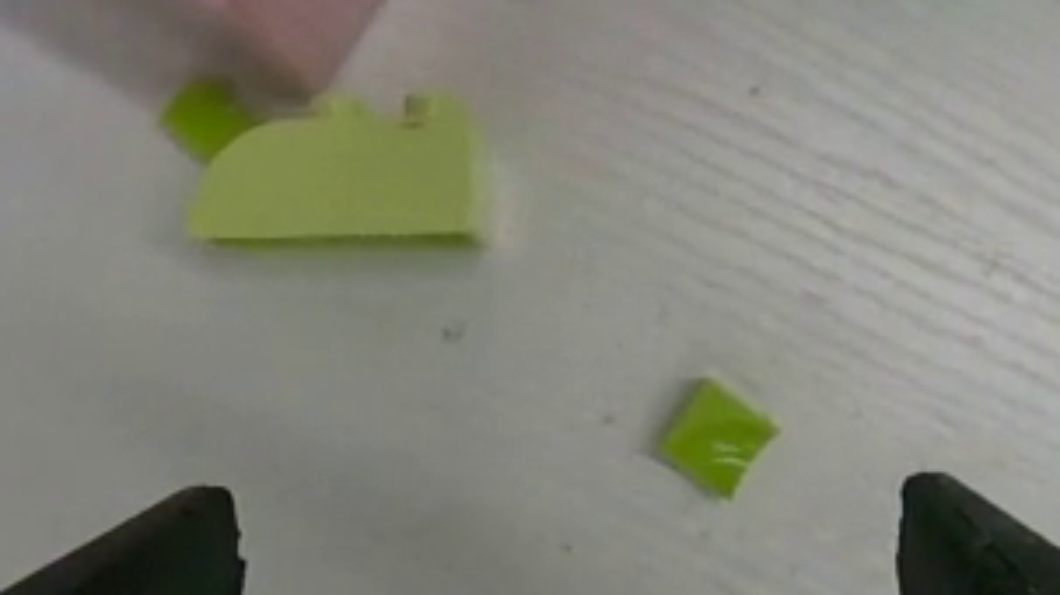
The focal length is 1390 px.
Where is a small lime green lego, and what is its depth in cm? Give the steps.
Location: (341, 173)
Endpoints: (208, 169), (484, 169)
Apparent size = 484 - 208 = 276 px
Real size ≈ 4.5 cm
Depth = focal length · real size / apparent size = 1390 · 4.5 / 276 = 22.7 cm
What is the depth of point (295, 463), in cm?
25.4
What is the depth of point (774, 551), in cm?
25.5
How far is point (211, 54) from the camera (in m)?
0.255
